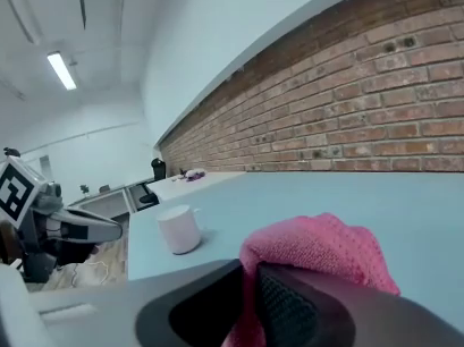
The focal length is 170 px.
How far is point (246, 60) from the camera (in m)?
0.843
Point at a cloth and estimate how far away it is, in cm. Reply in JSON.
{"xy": [317, 255], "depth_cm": 9.0}
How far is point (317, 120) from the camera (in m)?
0.708
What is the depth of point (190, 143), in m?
2.030
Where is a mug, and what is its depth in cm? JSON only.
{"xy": [182, 228], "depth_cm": 35.1}
